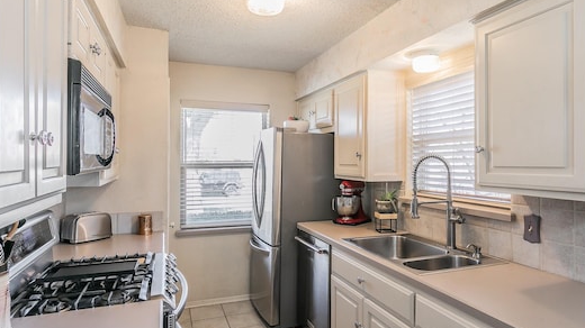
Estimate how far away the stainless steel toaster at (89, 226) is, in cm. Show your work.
Edge pixels: (60, 230), (112, 224)
Real size: about 34.2 cm
Apparent size = sqrt((112 - 60)^2 + (230 - 224)^2) = 52 px
Focal length: about 380 px
Depth = focal length * real size / apparent size = 380 * 34.2 / 52 = 249.9 cm
